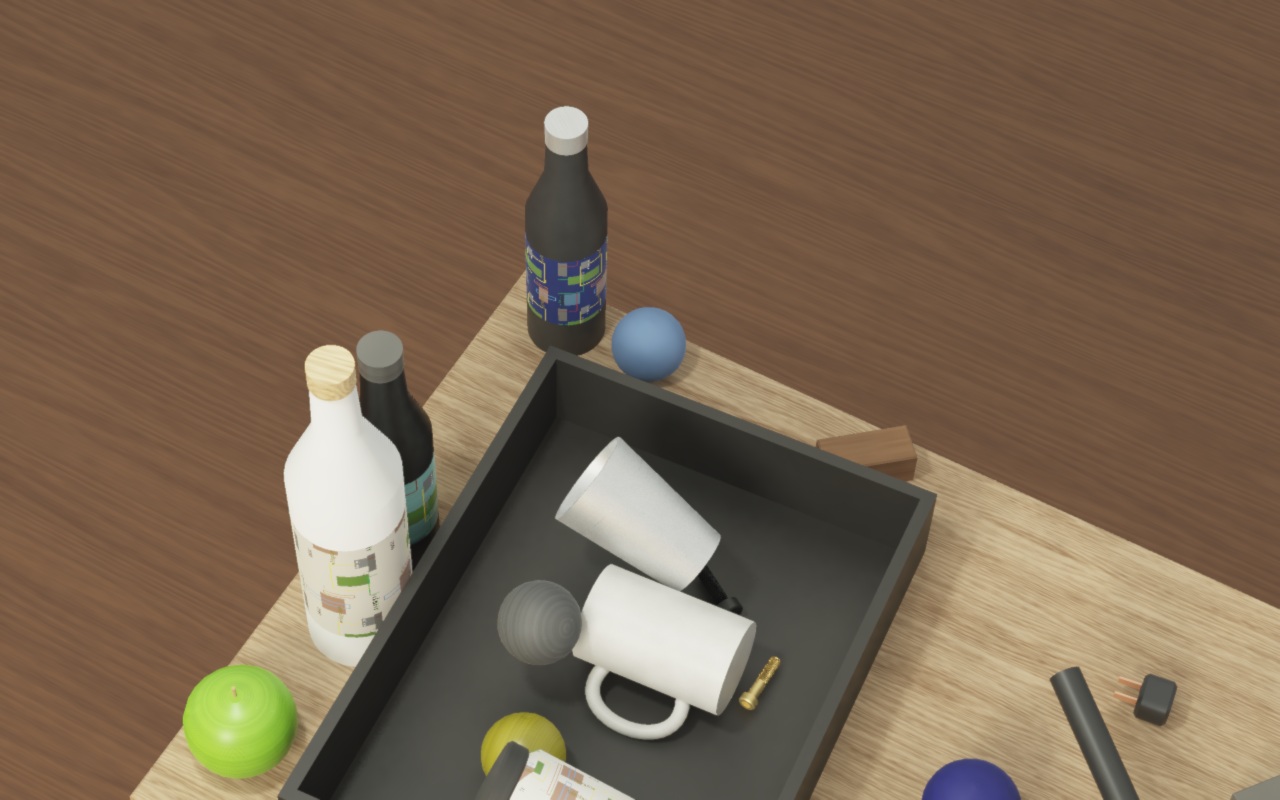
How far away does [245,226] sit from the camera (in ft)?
10.453

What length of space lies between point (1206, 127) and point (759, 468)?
170.3 centimetres

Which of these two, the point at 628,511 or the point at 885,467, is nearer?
the point at 628,511

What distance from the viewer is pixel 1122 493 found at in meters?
2.978

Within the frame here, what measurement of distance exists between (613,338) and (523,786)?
419 millimetres

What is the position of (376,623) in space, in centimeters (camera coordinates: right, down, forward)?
(-17.9, 15.2, 170.7)

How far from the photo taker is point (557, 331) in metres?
1.885

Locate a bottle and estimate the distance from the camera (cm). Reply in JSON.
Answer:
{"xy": [566, 242], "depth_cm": 179.8}

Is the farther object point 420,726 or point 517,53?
point 517,53

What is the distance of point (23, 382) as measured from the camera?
119.52 inches

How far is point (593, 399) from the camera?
6.017ft

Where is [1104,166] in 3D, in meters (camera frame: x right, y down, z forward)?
(0.606, -0.305, 3.279)

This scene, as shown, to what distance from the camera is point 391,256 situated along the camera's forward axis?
124.54 inches

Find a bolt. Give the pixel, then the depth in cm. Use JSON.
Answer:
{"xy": [719, 592], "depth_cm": 177.0}

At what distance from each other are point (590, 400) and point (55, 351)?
1403 mm

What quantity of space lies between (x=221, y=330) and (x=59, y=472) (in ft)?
0.894

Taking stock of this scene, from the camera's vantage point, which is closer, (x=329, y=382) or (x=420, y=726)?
(x=329, y=382)

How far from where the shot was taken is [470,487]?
174.8 centimetres

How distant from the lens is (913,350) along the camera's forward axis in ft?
10.156
